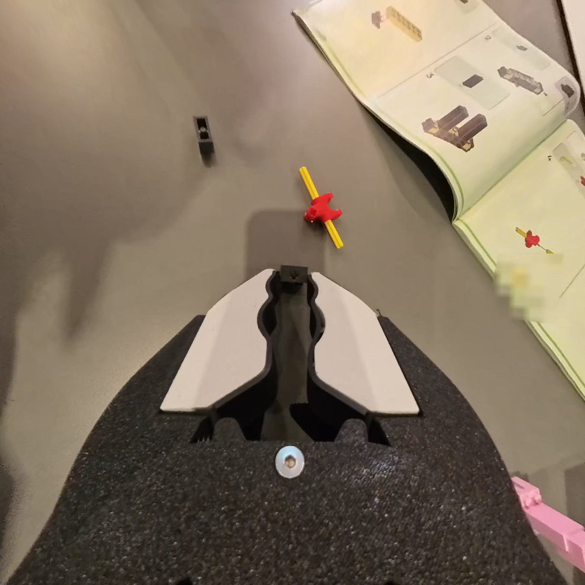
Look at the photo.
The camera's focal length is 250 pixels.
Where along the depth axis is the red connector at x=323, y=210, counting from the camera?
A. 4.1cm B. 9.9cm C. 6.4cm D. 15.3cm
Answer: D
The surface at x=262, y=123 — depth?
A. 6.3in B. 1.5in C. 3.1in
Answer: A
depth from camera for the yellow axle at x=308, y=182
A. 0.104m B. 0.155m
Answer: B
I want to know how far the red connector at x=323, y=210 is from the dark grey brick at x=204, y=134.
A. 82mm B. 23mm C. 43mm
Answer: A
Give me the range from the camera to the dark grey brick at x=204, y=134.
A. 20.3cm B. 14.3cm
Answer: B
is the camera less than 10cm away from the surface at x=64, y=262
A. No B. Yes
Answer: A
